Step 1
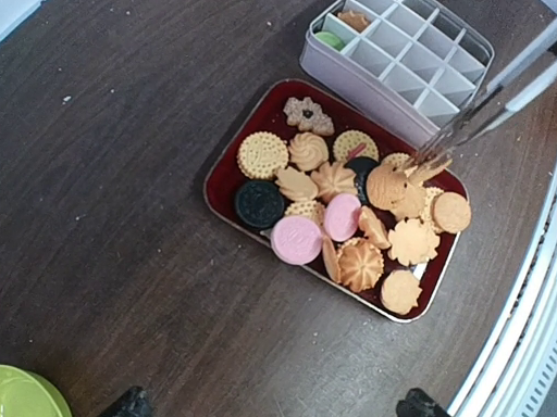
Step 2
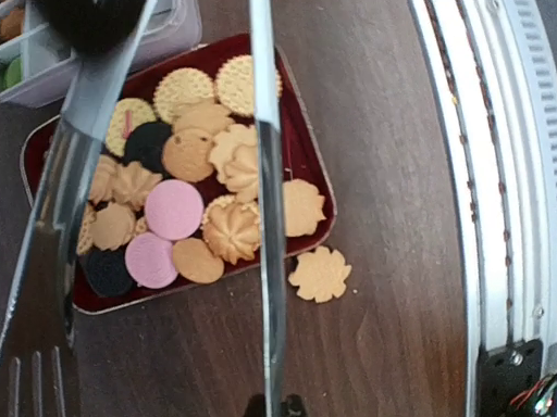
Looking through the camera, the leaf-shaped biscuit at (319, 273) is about 26.8 centimeters away.
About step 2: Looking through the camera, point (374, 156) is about 27.0 centimeters away.
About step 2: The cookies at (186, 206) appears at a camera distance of 26.3 centimeters.
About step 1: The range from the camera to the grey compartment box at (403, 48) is 37.5 centimeters.
